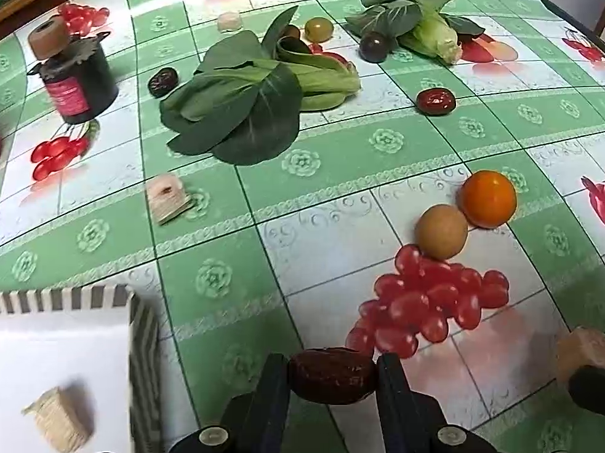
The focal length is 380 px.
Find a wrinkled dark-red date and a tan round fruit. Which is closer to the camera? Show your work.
Wrinkled dark-red date: pixel (331, 383), depth ≈ 11.0 cm
Tan round fruit: pixel (440, 231), depth ≈ 18.0 cm
Depths: 11.0 < 18.0
Closer: wrinkled dark-red date
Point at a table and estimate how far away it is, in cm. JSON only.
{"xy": [251, 256], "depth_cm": 19.5}
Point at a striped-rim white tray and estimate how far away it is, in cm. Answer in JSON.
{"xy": [11, 336], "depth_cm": 16.0}
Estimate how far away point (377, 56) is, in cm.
27.4
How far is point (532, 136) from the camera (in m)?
0.250
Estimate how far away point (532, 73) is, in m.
0.295
